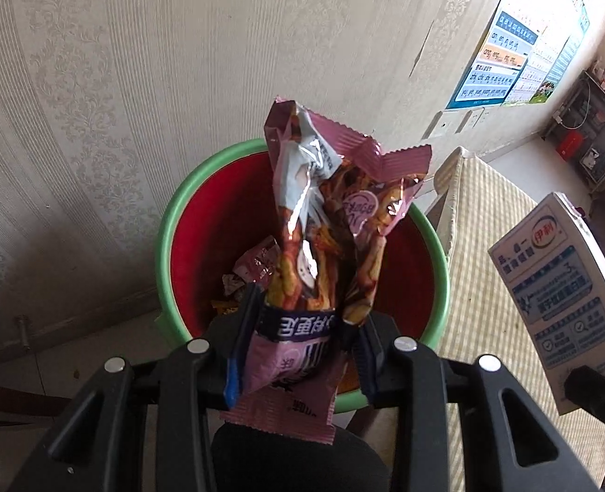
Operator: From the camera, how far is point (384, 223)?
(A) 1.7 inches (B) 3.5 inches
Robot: B
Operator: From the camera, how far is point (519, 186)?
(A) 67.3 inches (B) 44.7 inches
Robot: B
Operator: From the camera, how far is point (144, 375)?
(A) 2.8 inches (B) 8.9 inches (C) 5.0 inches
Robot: A
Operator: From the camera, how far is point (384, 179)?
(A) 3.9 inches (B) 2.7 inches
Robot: A
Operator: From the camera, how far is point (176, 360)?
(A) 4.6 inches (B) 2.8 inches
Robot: B
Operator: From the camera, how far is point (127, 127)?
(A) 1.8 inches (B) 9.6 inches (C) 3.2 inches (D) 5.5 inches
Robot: B
